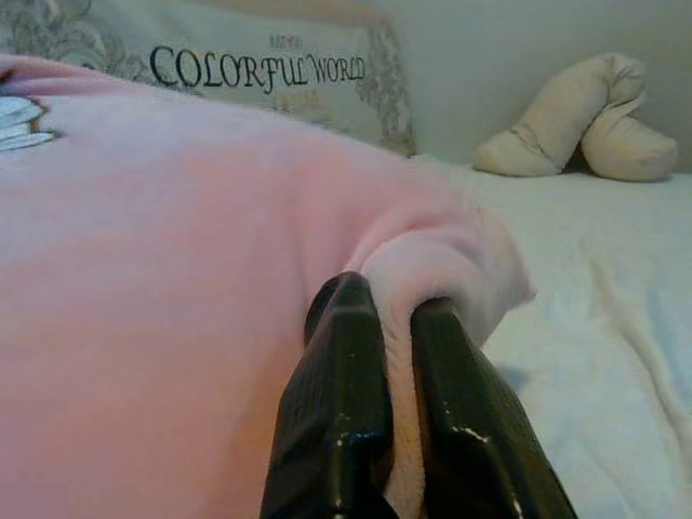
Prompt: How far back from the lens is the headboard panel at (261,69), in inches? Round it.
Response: 33 in

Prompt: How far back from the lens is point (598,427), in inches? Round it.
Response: 13 in

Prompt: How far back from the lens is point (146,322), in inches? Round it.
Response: 4 in

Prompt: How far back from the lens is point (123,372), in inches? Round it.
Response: 4 in

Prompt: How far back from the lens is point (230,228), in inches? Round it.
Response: 5 in

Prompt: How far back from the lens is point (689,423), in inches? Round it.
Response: 13 in

